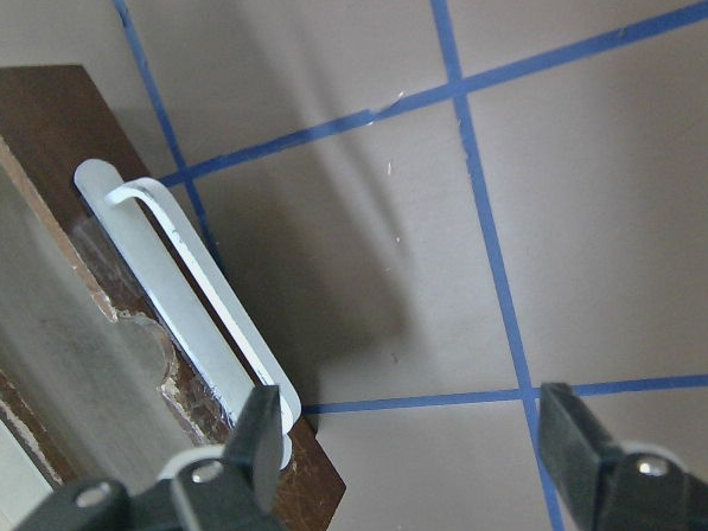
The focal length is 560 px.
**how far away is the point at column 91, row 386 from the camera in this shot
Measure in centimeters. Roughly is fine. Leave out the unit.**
35

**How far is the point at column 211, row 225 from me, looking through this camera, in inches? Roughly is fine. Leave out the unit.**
19

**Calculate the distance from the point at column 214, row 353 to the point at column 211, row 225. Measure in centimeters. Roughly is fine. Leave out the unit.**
19

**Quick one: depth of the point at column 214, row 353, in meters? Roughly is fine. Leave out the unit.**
0.31

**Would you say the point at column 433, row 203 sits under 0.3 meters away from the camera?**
no

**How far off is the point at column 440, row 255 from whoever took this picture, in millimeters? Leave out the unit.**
416

